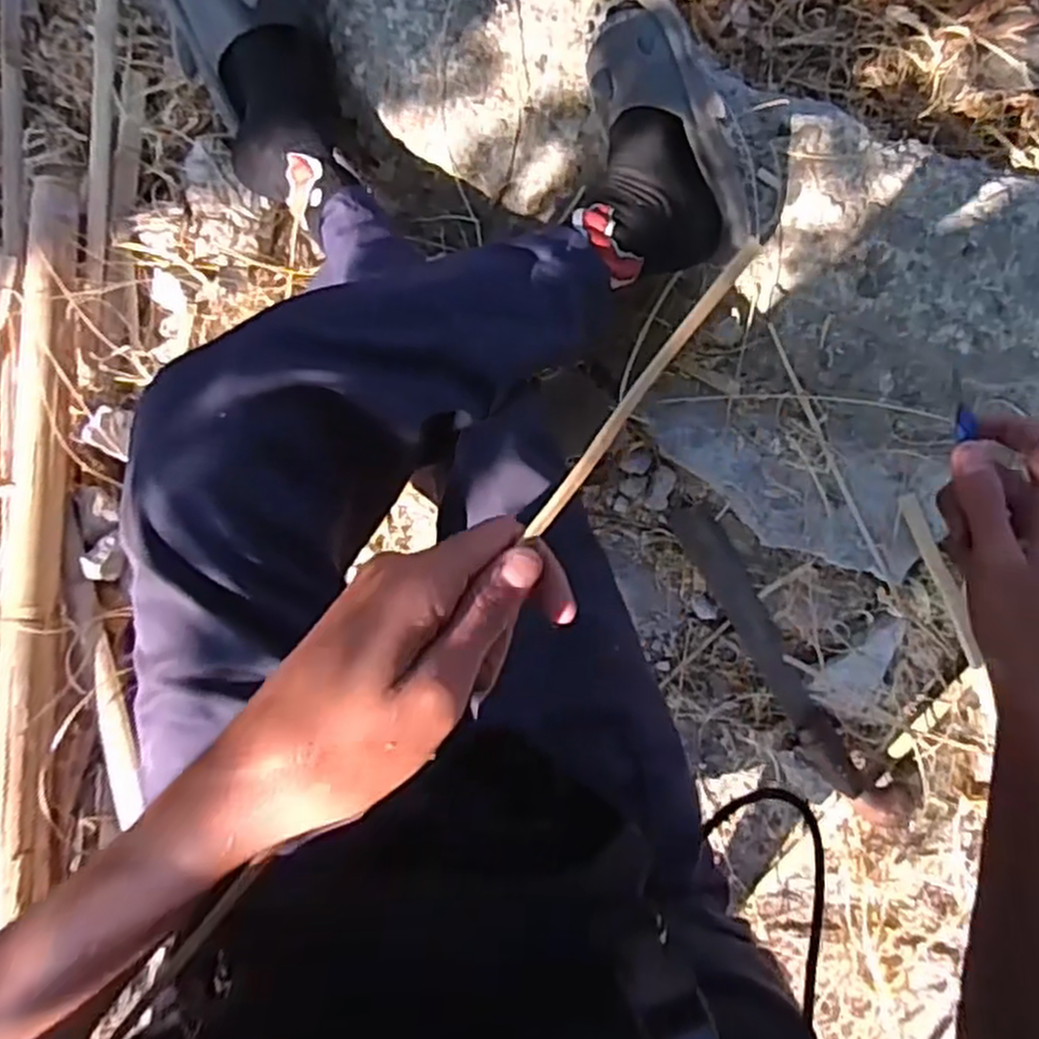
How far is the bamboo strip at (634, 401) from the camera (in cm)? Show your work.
Opposite edges: (755, 239), (526, 541)
Real span: about 15.7 cm
Span in pixels = sqrt((755 - 526)^2 + (541 - 239)^2) = 379 px
Focal length: about 770 px
Depth = focal length * real span / span in pixels = 770 * 15.7 / 379 = 31.9 cm
